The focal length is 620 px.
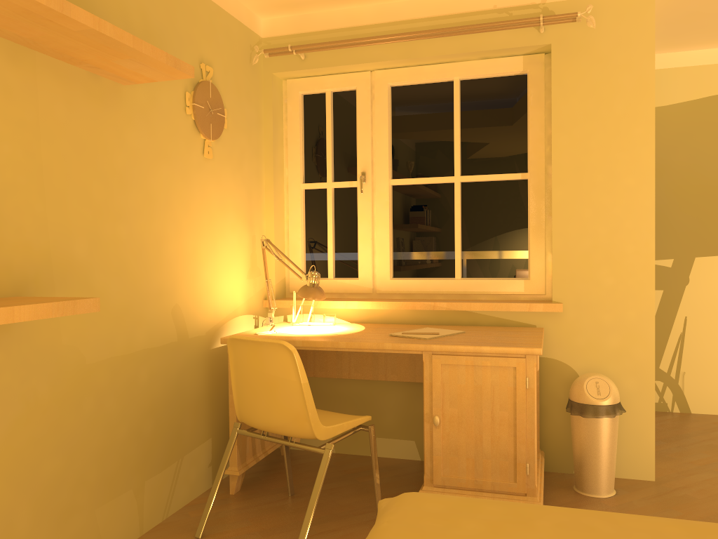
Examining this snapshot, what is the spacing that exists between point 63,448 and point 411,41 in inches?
97.1

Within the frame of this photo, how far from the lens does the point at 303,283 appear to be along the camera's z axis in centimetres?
357

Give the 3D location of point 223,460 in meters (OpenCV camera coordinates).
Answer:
(-0.55, 0.77, 2.51)

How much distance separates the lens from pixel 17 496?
1865mm

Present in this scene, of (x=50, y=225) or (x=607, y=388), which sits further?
(x=607, y=388)

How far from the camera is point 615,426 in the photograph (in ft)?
9.03

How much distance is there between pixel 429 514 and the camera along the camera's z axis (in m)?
1.58

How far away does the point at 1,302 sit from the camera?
5.37 ft

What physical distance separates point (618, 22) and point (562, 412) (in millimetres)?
1884

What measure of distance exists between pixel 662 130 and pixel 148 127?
334 centimetres

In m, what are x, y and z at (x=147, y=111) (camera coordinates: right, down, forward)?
(-0.84, -0.63, 2.48)

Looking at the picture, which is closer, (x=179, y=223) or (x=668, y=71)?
(x=179, y=223)

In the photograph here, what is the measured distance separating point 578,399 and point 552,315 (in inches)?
17.9

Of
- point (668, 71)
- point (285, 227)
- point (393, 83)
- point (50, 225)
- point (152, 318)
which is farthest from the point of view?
point (668, 71)

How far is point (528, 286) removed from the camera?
321 centimetres

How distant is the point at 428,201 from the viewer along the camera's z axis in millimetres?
3377

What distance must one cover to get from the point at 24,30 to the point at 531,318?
2.42 metres

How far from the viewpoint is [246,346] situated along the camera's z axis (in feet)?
7.68

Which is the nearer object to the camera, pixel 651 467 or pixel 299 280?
pixel 651 467

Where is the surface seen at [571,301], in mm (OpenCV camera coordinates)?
(1033, 155, 3030)

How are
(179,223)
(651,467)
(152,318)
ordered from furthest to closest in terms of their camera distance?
1. (651,467)
2. (179,223)
3. (152,318)

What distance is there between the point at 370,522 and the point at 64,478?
117 cm

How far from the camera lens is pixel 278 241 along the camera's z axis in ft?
11.6
